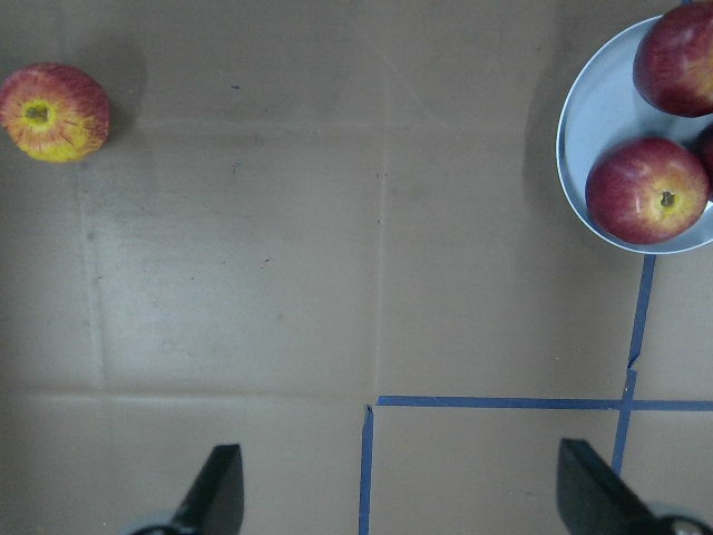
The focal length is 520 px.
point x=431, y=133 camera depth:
41.7 cm
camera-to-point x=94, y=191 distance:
42.5 cm
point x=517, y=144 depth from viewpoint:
42.0 cm
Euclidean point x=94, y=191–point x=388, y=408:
31.5 cm
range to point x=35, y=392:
46.4 cm
